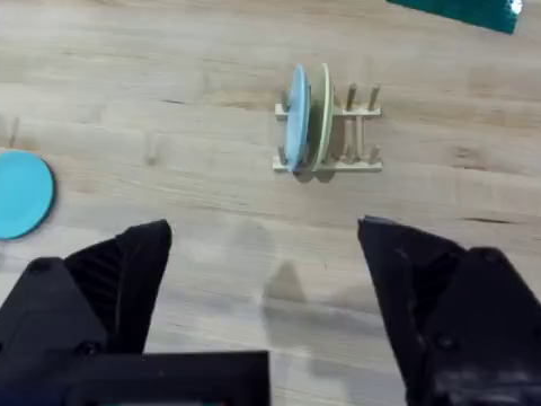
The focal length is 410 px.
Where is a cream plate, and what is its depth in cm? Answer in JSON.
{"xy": [325, 113], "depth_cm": 39.1}
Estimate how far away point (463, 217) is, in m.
0.466
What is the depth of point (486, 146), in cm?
48.1
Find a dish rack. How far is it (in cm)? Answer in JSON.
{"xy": [361, 124], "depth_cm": 50.0}
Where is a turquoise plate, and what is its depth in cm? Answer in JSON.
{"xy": [11, 194], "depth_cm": 52.9}
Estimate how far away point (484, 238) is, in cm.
45.9
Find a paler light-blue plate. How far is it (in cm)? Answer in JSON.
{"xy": [298, 113], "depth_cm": 42.5}
